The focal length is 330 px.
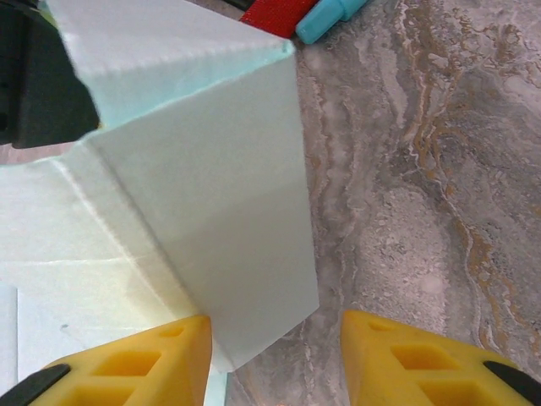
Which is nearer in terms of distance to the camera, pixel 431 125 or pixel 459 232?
pixel 459 232

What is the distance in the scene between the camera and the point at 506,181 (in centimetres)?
20.1

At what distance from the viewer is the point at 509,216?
195mm

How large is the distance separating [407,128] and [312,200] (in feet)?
0.274

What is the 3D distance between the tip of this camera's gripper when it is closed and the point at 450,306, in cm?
14.6

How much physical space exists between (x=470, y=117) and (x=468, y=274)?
0.104 meters

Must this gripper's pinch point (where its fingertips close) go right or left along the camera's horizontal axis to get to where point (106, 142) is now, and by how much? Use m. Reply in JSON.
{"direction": "left", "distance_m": 0.033}

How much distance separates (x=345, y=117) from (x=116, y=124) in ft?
0.687

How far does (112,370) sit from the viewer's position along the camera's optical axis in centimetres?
6.9

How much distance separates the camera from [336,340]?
208 millimetres

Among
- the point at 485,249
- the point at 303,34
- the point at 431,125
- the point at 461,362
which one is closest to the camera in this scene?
the point at 461,362

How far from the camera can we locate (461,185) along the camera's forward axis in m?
0.209

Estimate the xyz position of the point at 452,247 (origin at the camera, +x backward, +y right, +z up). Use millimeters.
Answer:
(-201, 111, -27)

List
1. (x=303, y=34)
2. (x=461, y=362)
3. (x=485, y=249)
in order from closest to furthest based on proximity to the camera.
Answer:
(x=461, y=362) → (x=485, y=249) → (x=303, y=34)

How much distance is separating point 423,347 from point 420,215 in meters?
0.157

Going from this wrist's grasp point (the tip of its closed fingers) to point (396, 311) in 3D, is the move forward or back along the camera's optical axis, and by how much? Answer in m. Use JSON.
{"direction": "forward", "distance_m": 0.108}

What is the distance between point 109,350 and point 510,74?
0.888 ft

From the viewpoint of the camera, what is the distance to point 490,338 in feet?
0.596

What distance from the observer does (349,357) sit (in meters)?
0.085

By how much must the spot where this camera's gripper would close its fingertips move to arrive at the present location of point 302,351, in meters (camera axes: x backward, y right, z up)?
(-0.120, 0.019, -0.061)

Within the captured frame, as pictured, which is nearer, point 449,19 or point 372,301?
point 372,301

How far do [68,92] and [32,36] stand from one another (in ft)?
0.081

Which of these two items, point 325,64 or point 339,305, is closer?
point 339,305

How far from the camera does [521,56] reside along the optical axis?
0.218 meters

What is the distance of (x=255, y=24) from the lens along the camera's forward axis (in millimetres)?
260

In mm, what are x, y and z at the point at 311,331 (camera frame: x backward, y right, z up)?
(-215, 26, -84)

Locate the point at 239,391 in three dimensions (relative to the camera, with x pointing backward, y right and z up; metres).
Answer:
(-0.219, -0.021, -0.126)
